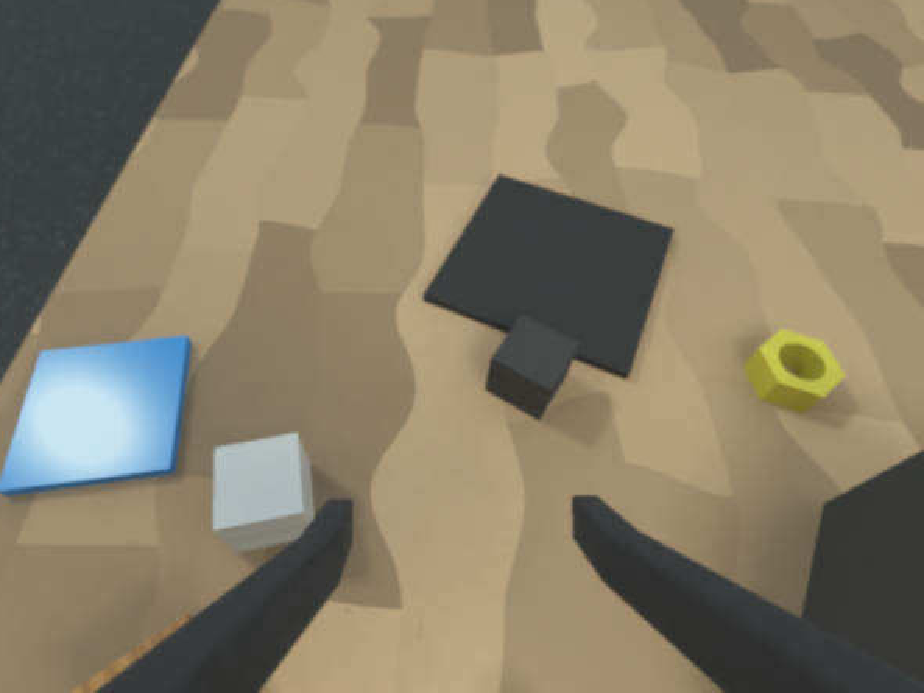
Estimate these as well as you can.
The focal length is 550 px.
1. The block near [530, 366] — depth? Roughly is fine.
Roughly 236mm
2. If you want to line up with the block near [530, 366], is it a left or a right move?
Right
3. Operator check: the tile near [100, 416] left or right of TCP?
Left
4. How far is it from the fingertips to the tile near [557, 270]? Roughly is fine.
Roughly 176mm
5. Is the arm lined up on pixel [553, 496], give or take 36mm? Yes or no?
No
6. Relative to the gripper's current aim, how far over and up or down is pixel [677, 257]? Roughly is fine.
133mm right and 92mm up
